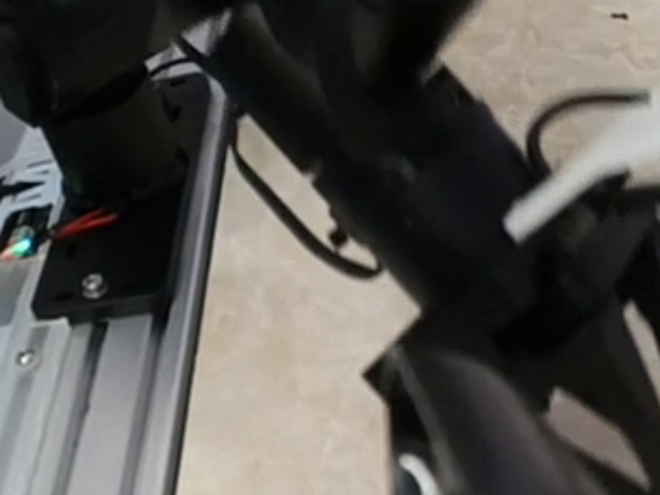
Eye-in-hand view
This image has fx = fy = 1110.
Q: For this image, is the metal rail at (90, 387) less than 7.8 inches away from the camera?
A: Nope
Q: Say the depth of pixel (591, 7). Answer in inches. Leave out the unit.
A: 24.5
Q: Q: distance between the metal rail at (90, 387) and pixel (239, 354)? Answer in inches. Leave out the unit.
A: 2.7
